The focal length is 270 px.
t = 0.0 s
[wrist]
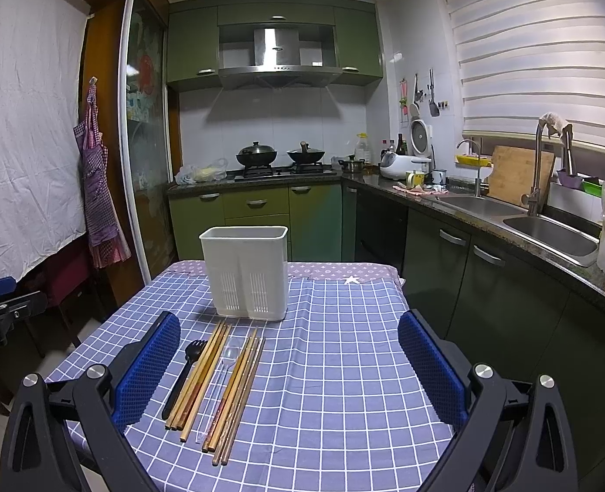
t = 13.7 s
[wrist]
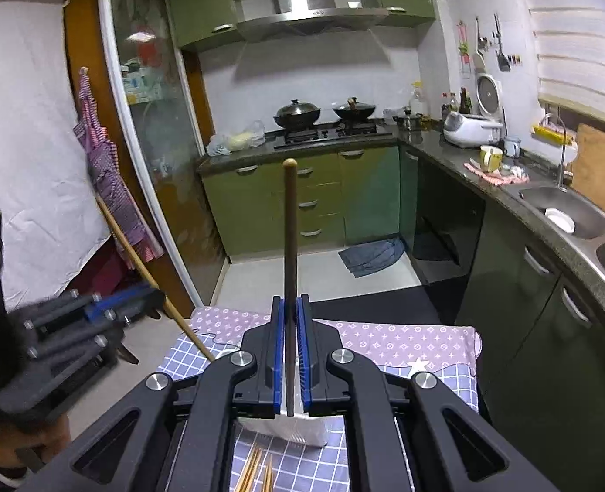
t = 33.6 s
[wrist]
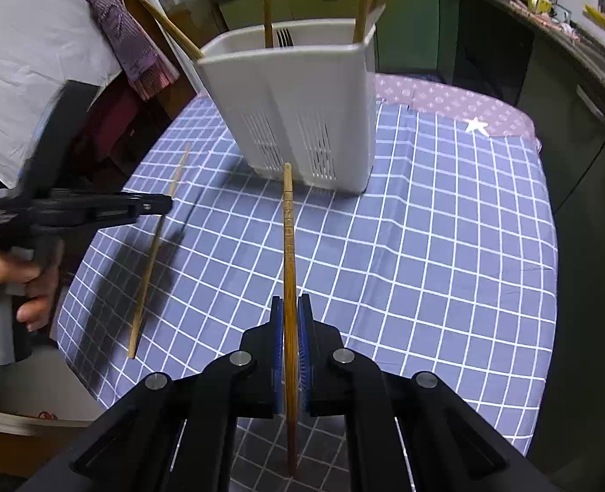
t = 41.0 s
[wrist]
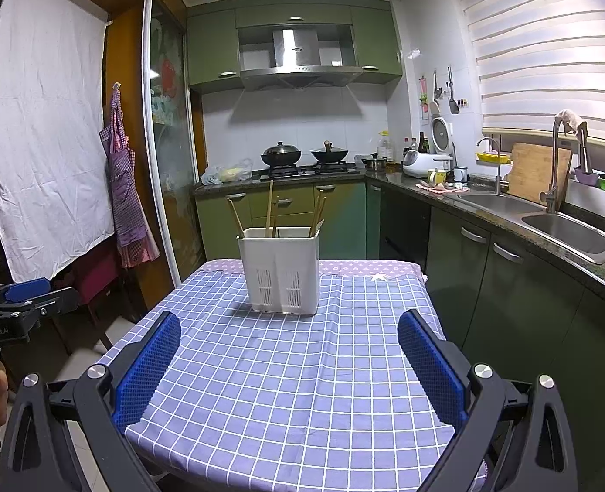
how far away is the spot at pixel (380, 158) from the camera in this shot 212.0cm.
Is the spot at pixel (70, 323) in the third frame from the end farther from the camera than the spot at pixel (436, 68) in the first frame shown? Nope.
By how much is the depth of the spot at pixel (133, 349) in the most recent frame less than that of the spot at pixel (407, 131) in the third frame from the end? 150.8cm.
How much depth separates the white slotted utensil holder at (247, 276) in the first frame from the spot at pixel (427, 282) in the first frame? 58.6cm.
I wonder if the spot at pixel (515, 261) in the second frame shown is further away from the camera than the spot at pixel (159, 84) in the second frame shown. Nope.
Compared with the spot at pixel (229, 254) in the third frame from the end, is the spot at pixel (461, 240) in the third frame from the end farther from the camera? Nope.
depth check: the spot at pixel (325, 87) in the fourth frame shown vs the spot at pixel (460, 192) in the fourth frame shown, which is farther The spot at pixel (325, 87) in the fourth frame shown.
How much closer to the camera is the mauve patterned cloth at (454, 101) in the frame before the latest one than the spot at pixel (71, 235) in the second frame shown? 53.2cm.
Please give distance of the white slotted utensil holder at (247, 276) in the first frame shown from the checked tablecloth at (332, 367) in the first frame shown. 20.2cm.
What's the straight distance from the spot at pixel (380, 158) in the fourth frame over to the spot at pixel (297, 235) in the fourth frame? 189.0cm.
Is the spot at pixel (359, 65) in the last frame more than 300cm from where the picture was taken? Nope.
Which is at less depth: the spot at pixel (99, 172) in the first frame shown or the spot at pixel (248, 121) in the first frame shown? The spot at pixel (99, 172) in the first frame shown.
